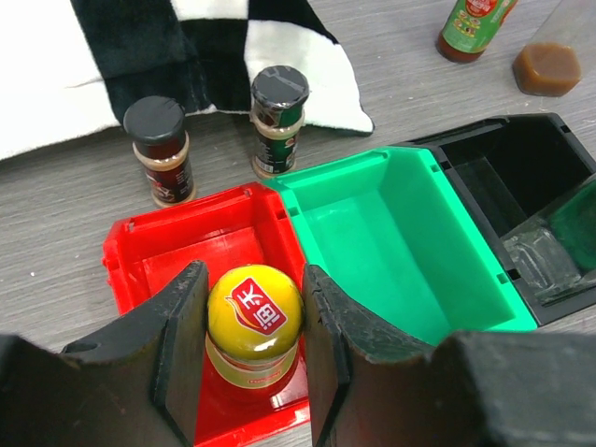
[request] fingers to the green tray at pixel [387, 231] how far
(Unit: m) Format: JSON
[reply] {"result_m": 0.236}
[request] How far are the gripper fingertips from the red tray at pixel [228, 229] (m)? Format: JSON
[reply] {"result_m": 0.194}
